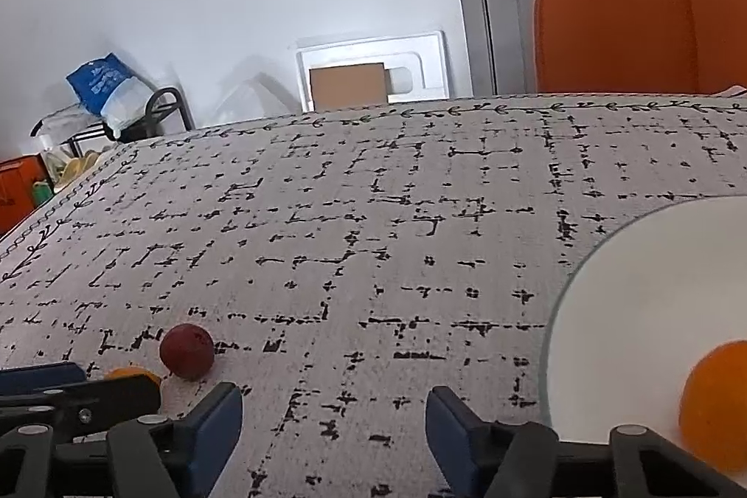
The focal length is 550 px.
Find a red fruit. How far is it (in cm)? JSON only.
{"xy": [187, 347], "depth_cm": 22.8}
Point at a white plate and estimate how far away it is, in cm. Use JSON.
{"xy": [703, 274], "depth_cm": 18.6}
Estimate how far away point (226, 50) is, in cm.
176.1
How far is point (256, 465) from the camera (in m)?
0.19
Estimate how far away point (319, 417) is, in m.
0.20
